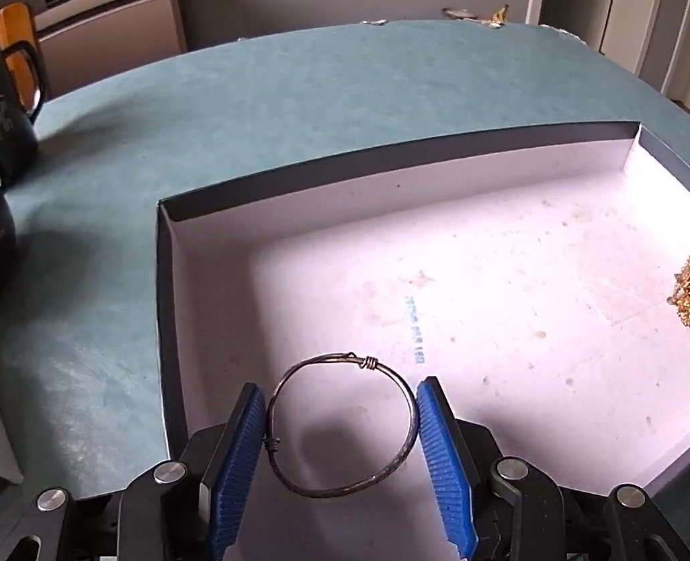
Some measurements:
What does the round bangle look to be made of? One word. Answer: Metal
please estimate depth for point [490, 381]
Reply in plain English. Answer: It's 0.147 metres away.
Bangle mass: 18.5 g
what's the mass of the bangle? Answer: The bangle's mass is 18.5 g.
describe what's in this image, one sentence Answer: A two-jaw gripper with blue pads holds a thin metal ring over an open, shallow box with a pale interior on a blue-green table.
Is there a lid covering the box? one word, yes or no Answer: No
